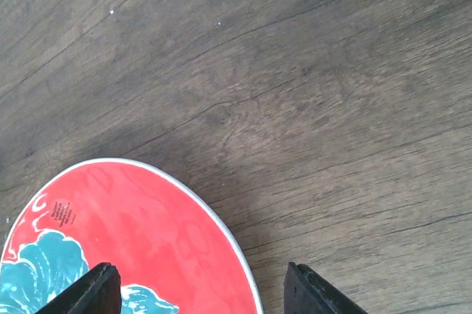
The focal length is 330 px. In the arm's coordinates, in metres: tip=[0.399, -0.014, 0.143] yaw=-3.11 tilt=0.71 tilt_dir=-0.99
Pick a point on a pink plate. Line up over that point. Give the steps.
Pink plate: pixel (192, 313)
Going straight down, the gripper lands at: (284, 245)
Error right in the picture ≈ -0.055 m
Error up in the picture ≈ -0.042 m
Picture right, in the arm's axes = (cos(yaw), sin(yaw)) = (cos(-3.11), sin(-3.11)) = (-1.000, -0.032)
Picture up, in the arm's axes = (-sin(yaw), cos(yaw)) = (0.032, -1.000)
Move = error right × picture right + error up × picture up = -0.055 × (-1.000, -0.032) + (-0.042) × (0.032, -1.000) = (0.054, 0.044) m
Target = tip + move = (0.399, -0.014) + (0.054, 0.044) = (0.453, 0.030) m
Distance to move = √(0.054² + 0.044²) = 0.070 m
Lined up before moving (within 0.02 m)? 0.070 ≥ 0.02, so no
